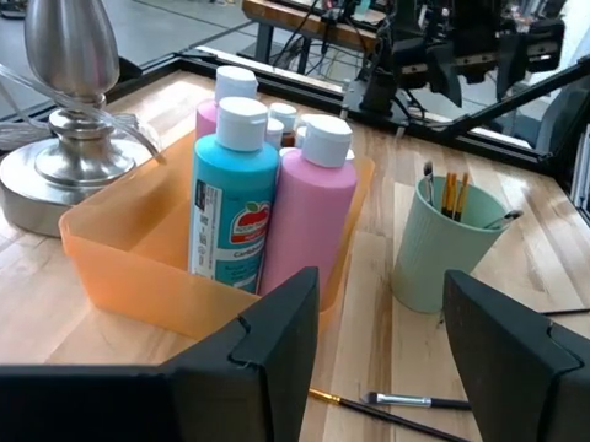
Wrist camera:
The side offset from the fingertips to the tray at (135, 264) works out to 141 mm left.
Looking down the gripper's axis, the fingertips are behind the tray at (135, 264) by 125 mm.
